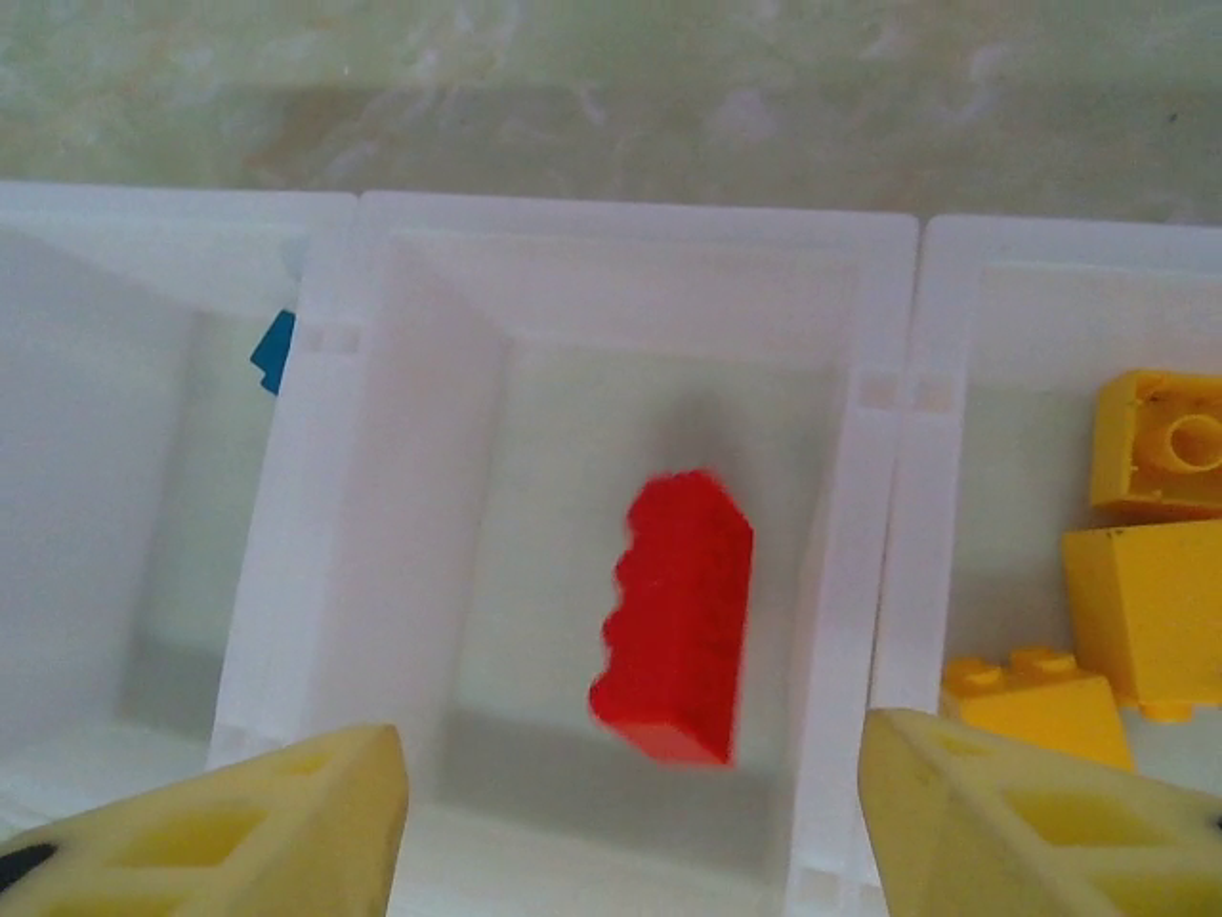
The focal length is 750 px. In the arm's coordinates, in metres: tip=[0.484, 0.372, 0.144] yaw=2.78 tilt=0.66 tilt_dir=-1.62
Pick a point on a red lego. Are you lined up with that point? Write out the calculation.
Red lego: pixel (674, 621)
Going straight down, the gripper lands at: (707, 686)
Gap right in the image ~ -0.006 m
Gap up in the image ~ 0.014 m
Image right, in the arm's axes = (cos(yaw), sin(yaw)) = (cos(2.78), sin(2.78)) = (-0.935, 0.354)
Image up, in the arm's axes = (-sin(yaw), cos(yaw)) = (-0.354, -0.935)
Move = gap right * image right + gap up * image up = -0.006 * (-0.935, 0.354) + 0.014 * (-0.354, -0.935) = (0.001, -0.015) m
Goal = tip + move = (0.484, 0.372) + (0.001, -0.015) = (0.485, 0.357) m
Length of the move = sqrt(0.001**2 + (-0.015)**2) = 0.015 m
Lined up (within 0.02 m)? 0.015 < 0.02, so yes
